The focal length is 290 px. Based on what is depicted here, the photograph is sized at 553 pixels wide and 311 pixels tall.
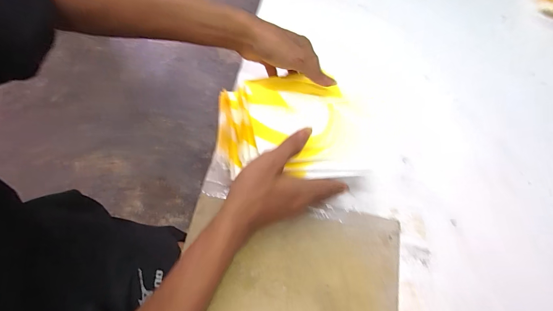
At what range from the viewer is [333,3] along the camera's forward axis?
584 millimetres

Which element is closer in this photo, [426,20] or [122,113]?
[426,20]

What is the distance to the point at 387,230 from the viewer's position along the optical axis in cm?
39.8

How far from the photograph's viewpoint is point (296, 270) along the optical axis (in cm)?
37.1

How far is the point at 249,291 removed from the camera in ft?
1.18

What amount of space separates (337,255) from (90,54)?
1.54 m

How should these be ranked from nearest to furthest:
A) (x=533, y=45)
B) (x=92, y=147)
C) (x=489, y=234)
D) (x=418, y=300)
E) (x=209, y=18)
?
(x=209, y=18), (x=418, y=300), (x=489, y=234), (x=533, y=45), (x=92, y=147)

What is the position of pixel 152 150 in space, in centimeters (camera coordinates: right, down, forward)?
(-51.5, -2.2, 120.0)

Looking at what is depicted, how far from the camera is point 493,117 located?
1.563ft

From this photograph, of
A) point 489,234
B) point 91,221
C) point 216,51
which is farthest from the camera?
point 216,51

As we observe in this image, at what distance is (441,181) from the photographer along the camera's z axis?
438 millimetres

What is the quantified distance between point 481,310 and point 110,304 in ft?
1.63

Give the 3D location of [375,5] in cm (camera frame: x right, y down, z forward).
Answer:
(19.7, -29.8, 57.4)

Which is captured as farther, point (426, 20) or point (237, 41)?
point (426, 20)

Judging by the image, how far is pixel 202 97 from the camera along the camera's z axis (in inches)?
50.16

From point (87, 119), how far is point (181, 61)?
48.9 cm

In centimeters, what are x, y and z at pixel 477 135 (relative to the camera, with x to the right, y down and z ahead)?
(32.8, -3.3, 46.8)

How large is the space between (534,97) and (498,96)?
0.197 ft

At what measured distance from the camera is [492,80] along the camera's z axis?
0.51 metres

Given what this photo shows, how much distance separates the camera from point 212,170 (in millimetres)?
424

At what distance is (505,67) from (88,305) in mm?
776

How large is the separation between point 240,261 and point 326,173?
158 mm

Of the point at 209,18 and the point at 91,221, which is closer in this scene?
the point at 209,18
